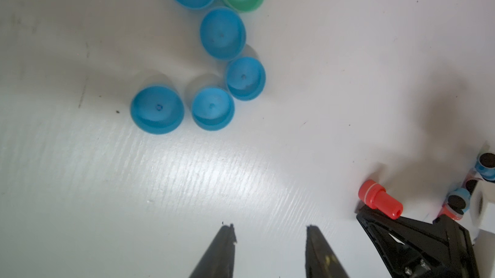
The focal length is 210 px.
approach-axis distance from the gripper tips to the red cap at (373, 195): 10.4 cm
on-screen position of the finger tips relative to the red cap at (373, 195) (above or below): below
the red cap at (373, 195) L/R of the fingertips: right
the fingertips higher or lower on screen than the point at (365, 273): higher
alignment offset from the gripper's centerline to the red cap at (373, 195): 11.5 cm right / 8.4 cm down
